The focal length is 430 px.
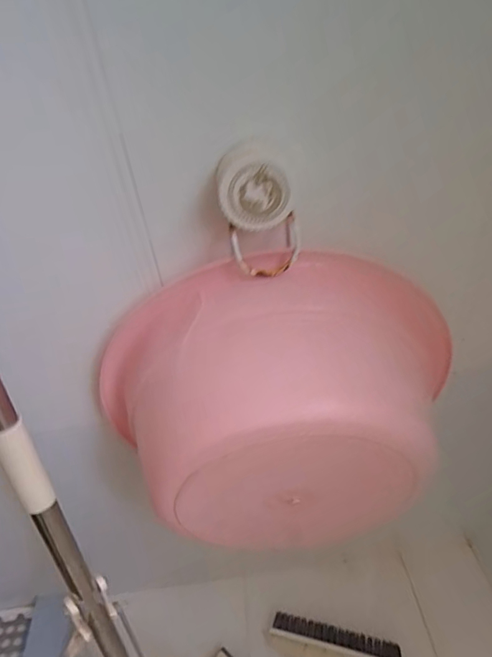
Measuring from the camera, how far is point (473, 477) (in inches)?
31.97

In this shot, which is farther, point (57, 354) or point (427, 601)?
point (427, 601)

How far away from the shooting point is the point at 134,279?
529 millimetres

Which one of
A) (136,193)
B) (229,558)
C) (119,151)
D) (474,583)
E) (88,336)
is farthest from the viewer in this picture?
(229,558)

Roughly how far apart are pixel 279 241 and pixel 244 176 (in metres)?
0.089

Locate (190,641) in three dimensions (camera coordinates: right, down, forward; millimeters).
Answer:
(-97, 552, 758)

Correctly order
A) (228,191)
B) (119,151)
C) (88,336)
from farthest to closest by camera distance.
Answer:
(88,336), (119,151), (228,191)

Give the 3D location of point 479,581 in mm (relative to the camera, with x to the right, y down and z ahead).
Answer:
(401, 434, 738)

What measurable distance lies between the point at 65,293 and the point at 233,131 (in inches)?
11.70

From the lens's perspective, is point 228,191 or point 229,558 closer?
point 228,191

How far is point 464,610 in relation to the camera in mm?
727

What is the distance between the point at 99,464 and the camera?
0.709 m

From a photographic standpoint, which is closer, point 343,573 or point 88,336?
point 88,336

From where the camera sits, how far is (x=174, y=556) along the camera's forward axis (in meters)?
0.822

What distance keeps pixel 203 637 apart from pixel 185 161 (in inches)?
31.27

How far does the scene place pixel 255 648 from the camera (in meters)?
0.743

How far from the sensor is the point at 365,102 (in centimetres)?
30.1

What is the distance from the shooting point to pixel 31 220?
43.7cm

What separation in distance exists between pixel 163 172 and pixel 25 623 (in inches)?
34.31

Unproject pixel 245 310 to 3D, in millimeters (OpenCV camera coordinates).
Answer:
(0, -14, 332)

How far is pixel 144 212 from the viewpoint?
1.417 feet

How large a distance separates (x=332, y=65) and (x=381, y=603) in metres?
0.844

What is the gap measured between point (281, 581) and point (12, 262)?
725 mm
